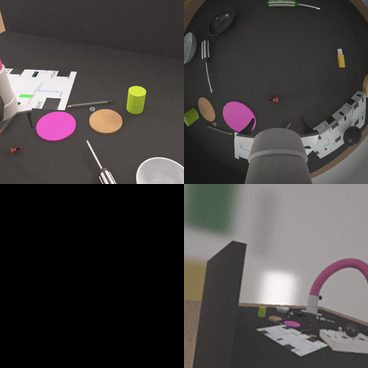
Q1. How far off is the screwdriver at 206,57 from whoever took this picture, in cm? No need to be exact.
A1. 14 centimetres

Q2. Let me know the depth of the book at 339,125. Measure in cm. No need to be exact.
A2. 17 centimetres

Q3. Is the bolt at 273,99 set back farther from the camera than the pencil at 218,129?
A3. no

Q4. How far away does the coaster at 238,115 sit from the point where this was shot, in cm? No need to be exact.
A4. 19 centimetres

